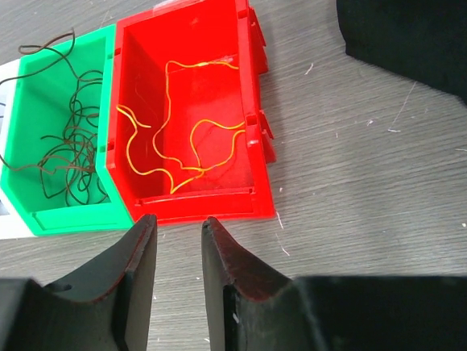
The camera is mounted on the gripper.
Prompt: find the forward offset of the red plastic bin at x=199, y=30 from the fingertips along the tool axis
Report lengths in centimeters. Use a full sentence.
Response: The gripper's remaining advance to be level with the red plastic bin at x=199, y=30 is 22 centimeters.

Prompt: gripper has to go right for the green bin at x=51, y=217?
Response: no

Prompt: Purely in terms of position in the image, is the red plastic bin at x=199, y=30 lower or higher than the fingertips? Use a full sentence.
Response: The red plastic bin at x=199, y=30 is higher in the image.

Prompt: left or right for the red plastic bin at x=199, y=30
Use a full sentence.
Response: With the gripper as reference, the red plastic bin at x=199, y=30 sits to the right.

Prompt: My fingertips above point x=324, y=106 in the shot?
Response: No.

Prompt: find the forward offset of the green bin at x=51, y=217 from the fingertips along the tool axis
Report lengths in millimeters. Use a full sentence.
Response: Along where the gripper points, the separation between its tips and the green bin at x=51, y=217 is 107 millimeters.

